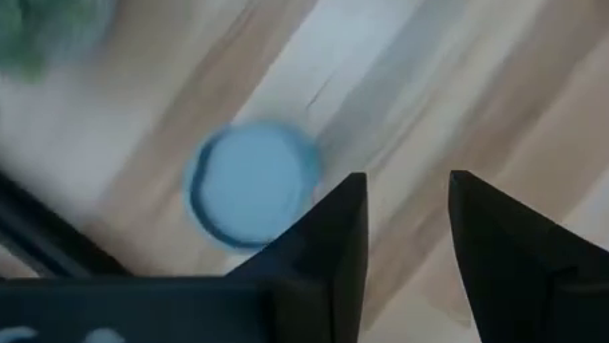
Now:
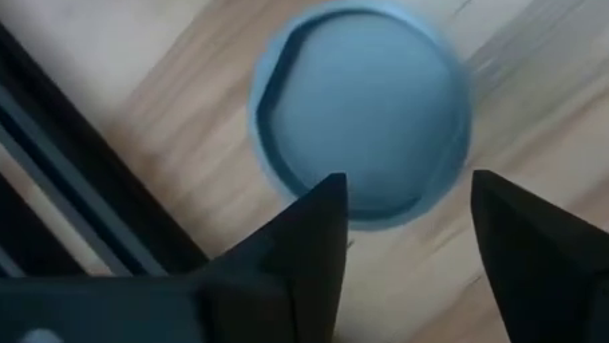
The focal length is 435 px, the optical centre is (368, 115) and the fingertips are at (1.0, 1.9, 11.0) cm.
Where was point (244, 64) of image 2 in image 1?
[176, 169]
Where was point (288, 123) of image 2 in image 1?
[209, 201]
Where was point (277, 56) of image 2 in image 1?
[197, 160]
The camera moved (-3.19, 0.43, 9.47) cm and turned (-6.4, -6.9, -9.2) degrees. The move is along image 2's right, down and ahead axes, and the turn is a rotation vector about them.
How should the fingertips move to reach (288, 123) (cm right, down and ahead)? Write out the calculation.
Match in image 1: (209, 201)
Lens distortion: small
With the camera's turn undone = (209, 201) rotated by (6.4, 6.9, 9.2) degrees = (260, 128)
Shift in x = 260 − 288 = -28 px
Pixels from centre = 260 − 368 = -108 px
Depth = (focal length × move right − pixels from centre × move ahead) ÷ shift = (435 × (-3.19) − (-108) × 9.47) ÷ (-28) = (-1387.65 − (-1022.76)) ÷ (-28) = -364.89 ÷ (-28) = 13.0 cm
Right of the camera = (x − centre x) × depth ÷ focal length = (288 − 368) × 13.0 ÷ 435 = -2.4 cm
Down from the camera = (y − centre y) × depth ÷ focal length = (123 − 115) × 13.0 ÷ 435 = 0.2 cm
Offset = (right, down, depth) − fingertips = (-2.4, 0.2, 13.0) − (1.0, 1.9, 11.0) = (-3.4, -1.7, 2.0) cm
Would the fingertips close on that exact spot? no
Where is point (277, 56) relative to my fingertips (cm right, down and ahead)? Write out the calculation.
Match in image 1: (197, 160)
Lens distortion: small
With the camera's turn undone = (197, 160) rotated by (6.4, 6.9, 9.2) degrees = (254, 88)
Shift in y = 88 − 56 = 32 px
Pixels from centre = 88 − 115 = -27 px
Depth = (focal length × move down − pixels from centre × move ahead) ÷ shift = (435 × 0.43 − (-27) × 9.47) ÷ 32 = (187.05 − (-255.69)) ÷ 32 = 442.74 ÷ 32 = 13.8 cm
Right of the camera = (x − centre x) × depth ÷ focal length = (277 − 368) × 13.8 ÷ 435 = -2.9 cm
Down from the camera = (y − centre y) × depth ÷ focal length = (56 − 115) × 13.8 ÷ 435 = -1.9 cm
Offset = (right, down, depth) − fingertips = (-2.9, -1.9, 13.8) − (1.0, 1.9, 11.0) = (-3.9, -3.8, 2.8) cm
Would the fingertips close on that exact spot? no
